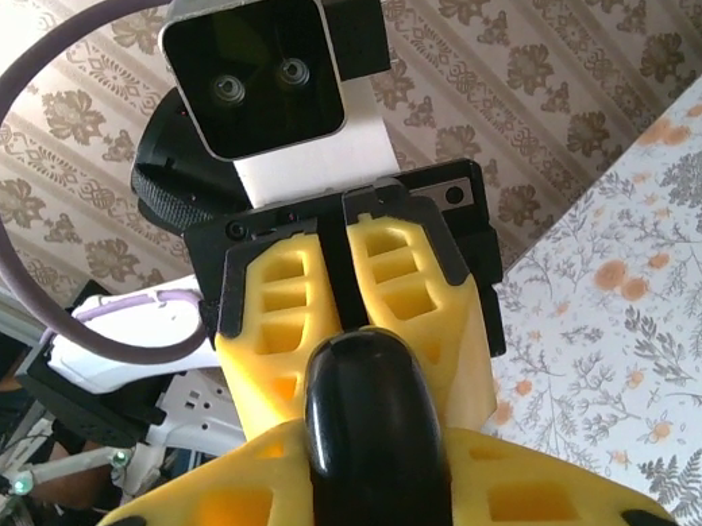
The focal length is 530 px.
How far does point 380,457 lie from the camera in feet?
0.24

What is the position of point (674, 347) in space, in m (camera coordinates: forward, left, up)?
(0.482, -0.306, -0.080)

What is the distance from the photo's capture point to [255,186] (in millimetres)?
173

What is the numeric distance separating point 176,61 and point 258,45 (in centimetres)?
2.1

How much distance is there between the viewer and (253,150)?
154 millimetres

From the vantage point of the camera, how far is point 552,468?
0.07 metres

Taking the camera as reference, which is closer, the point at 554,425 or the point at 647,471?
the point at 647,471

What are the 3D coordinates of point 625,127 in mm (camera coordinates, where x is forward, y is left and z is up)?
(749, -404, 200)

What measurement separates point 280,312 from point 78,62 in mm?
639

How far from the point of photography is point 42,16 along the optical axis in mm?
600

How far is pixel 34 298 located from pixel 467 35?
63.9 centimetres

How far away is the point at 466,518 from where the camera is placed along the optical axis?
66mm

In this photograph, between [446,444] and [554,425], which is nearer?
[446,444]

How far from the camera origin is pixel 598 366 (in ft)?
1.76

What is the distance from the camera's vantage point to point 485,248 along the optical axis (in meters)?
0.17

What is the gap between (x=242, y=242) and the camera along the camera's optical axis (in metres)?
0.17

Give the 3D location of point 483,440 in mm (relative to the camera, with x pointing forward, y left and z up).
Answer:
(83, -21, -28)

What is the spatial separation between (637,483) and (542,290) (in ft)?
0.89

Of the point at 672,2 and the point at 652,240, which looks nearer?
the point at 652,240

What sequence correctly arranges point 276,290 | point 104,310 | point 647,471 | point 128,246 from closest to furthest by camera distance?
point 276,290 < point 104,310 < point 647,471 < point 128,246

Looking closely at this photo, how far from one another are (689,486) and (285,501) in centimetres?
46.6

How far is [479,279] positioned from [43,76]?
650mm

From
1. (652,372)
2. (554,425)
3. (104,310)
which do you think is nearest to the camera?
(104,310)
